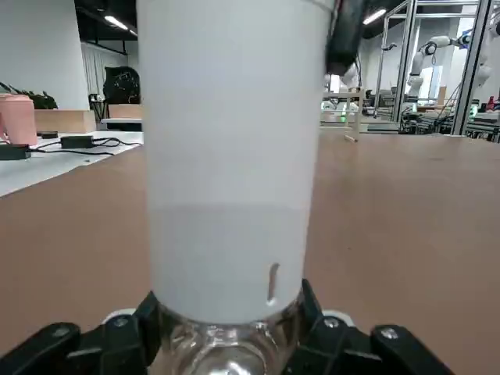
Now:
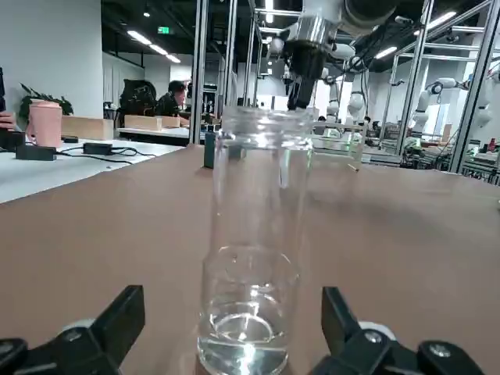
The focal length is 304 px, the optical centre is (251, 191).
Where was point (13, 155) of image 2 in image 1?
out of view
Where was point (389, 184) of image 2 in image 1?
[392, 153]
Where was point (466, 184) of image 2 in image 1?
[472, 147]
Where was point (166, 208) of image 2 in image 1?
[146, 201]
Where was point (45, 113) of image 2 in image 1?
[14, 108]
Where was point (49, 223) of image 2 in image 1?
[4, 233]
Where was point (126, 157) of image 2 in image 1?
[108, 148]
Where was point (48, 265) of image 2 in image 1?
out of view
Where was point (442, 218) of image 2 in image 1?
[457, 185]
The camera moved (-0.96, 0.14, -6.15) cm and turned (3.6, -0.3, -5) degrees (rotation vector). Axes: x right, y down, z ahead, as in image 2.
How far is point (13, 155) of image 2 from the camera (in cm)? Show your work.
Match in image 1: out of view, so can't triangulate
Estimated depth ≈ 85.1 cm
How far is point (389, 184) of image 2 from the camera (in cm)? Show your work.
Match in image 1: (392, 153)
Lens distortion: small
Without the rotation = (392, 153) rotated by (-3.6, 0.3, 5) degrees = (395, 185)
Disparity in x = 395 - 389 = 6 px, too small to triangulate
Estimated depth ≈ 88.2 cm
